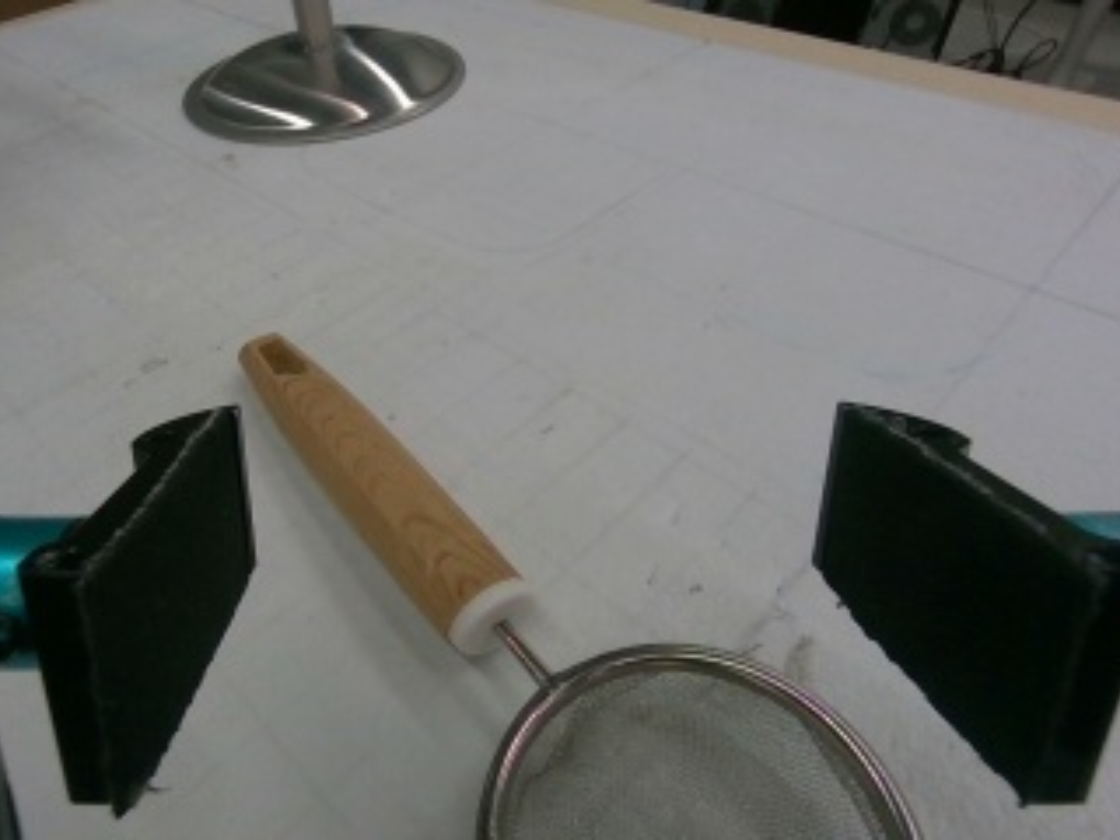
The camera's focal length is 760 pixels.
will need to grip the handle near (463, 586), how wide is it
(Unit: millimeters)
Roughly 19 mm.
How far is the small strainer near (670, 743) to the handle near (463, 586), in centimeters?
That's roughly 4.9 cm.
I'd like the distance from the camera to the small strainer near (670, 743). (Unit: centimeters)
I'd say 14.4 cm.
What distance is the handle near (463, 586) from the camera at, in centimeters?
About 15.2 cm.
